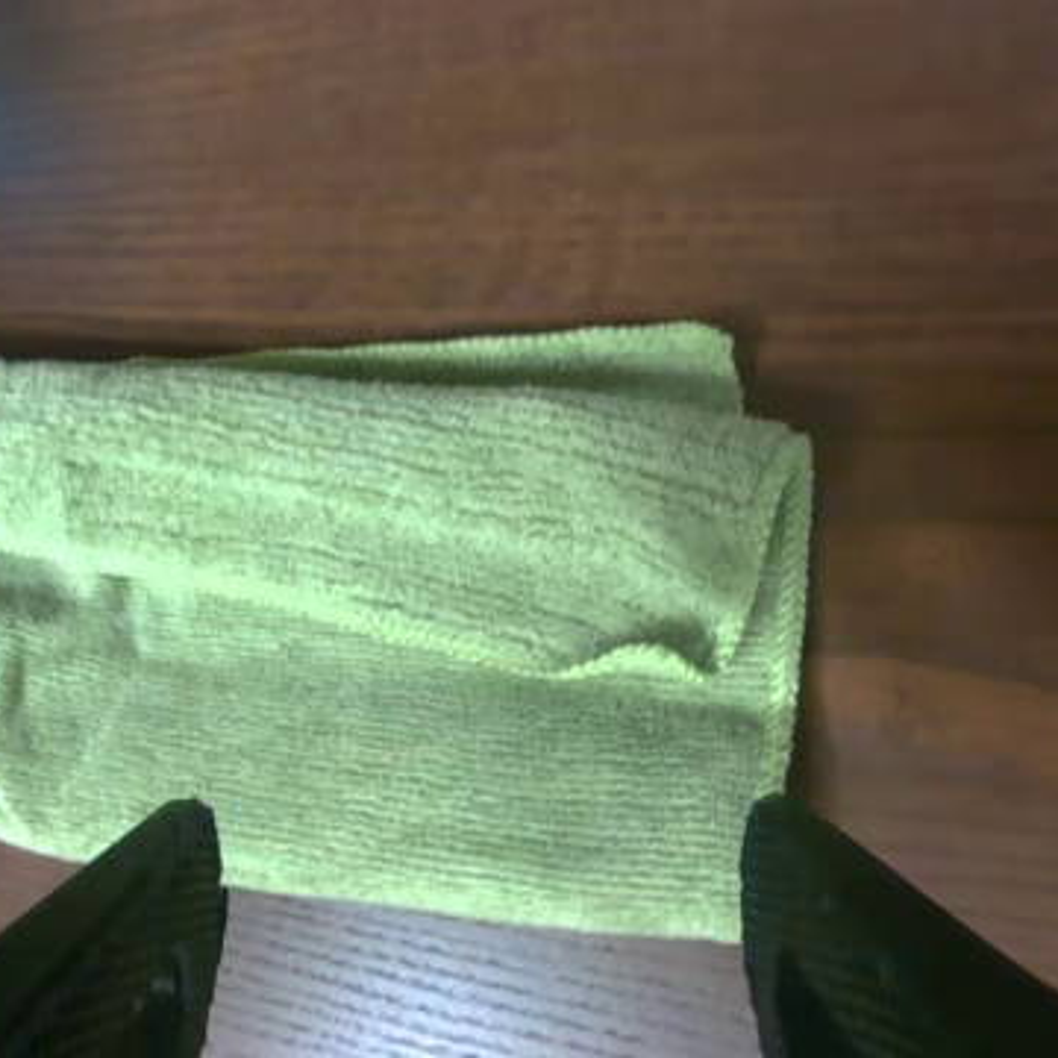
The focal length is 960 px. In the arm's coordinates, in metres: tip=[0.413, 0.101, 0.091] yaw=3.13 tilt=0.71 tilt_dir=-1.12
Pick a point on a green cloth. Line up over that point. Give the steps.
Green cloth: pixel (368, 592)
Going straight down, the gripper lands at: (635, 802)
Gap right in the picture ≈ -0.053 m
Gap up in the picture ≈ 0.040 m
Picture right, in the arm's axes = (cos(yaw), sin(yaw)) = (cos(3.13), sin(3.13)) = (-1.000, 0.012)
Picture up, in the arm's axes = (-sin(yaw), cos(yaw)) = (-0.012, -1.000)
Move = gap right × picture right + gap up × picture up = -0.053 × (-1.000, 0.012) + 0.040 × (-0.012, -1.000) = (0.053, -0.041) m
New position = tip + move = (0.413, 0.101) + (0.053, -0.041) = (0.466, 0.060) m
Distance to move = √(0.053² + (-0.041)²) = 0.067 m
Already lined up (within 0.02 m)? 0.067 ≥ 0.02, so no
